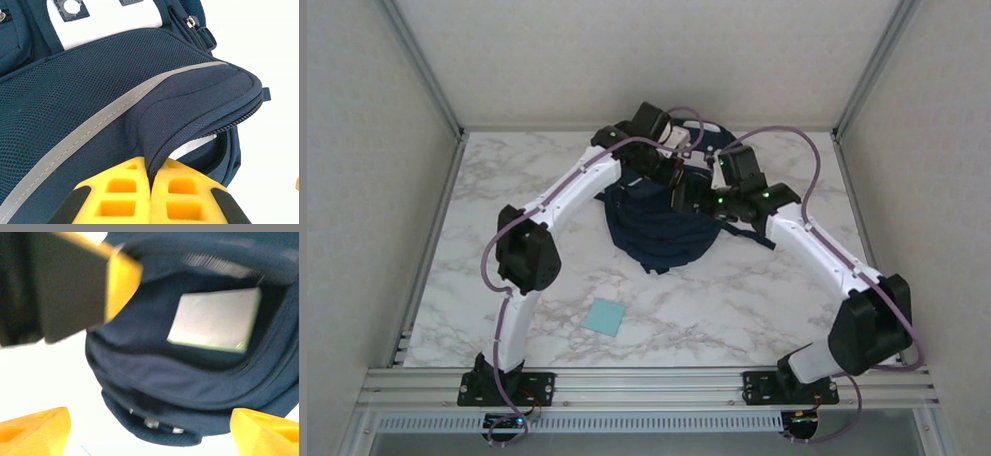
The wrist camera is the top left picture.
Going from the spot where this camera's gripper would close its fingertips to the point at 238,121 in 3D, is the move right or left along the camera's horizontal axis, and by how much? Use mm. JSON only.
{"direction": "right", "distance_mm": 41}

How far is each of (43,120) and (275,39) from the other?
0.423 m

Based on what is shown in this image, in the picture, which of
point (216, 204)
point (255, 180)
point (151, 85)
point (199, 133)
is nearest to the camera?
point (216, 204)

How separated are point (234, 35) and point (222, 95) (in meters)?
0.297

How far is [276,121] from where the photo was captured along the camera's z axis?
336mm

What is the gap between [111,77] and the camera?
0.130 metres

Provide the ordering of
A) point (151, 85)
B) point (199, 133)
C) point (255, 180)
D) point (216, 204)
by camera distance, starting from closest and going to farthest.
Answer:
point (216, 204)
point (199, 133)
point (151, 85)
point (255, 180)

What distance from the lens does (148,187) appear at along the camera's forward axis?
6.5cm

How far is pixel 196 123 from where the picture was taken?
0.081m

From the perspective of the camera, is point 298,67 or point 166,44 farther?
point 298,67

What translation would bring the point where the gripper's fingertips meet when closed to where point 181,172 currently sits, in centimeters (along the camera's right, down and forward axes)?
(1.2, -1.0, -1.9)

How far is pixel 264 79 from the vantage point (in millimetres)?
339

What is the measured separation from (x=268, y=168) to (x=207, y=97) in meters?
0.307

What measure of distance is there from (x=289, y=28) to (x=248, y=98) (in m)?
0.404

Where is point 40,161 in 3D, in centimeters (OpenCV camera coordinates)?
(-6.4, 3.0, 10.8)

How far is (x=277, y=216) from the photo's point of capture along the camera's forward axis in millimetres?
312

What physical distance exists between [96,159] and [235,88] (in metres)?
0.091

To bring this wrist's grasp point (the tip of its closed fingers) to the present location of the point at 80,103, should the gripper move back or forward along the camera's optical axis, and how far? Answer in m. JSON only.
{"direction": "forward", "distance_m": 0.028}

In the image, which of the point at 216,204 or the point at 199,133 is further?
the point at 199,133

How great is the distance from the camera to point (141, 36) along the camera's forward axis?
0.148 m

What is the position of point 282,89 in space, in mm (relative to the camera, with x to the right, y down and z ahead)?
(259, -43, 348)

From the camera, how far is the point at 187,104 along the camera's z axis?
0.095m

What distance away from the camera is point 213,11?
1.061 ft

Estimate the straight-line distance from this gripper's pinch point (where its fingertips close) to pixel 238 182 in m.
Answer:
0.268

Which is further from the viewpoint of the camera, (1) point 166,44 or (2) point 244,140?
(2) point 244,140

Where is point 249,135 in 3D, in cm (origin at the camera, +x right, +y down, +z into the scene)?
(17.7, 4.2, 31.7)
